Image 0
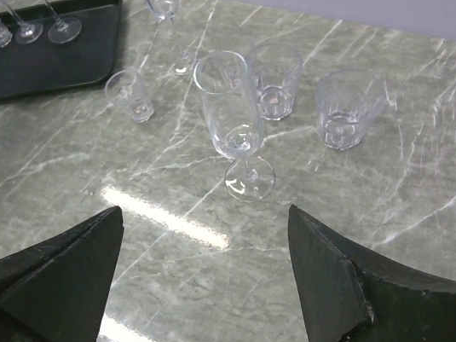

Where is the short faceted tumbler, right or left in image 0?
right
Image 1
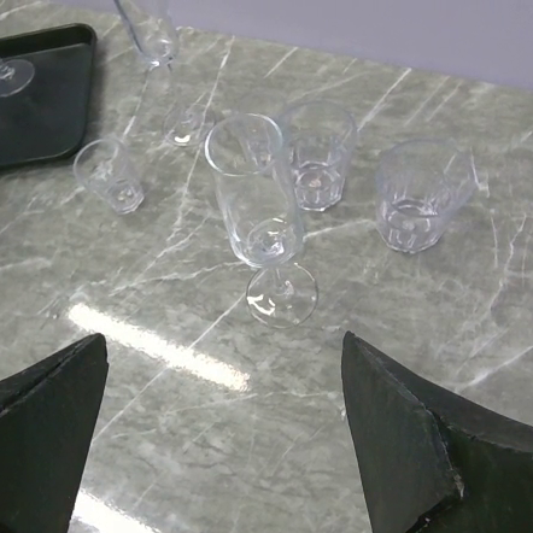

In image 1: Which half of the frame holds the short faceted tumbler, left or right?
right
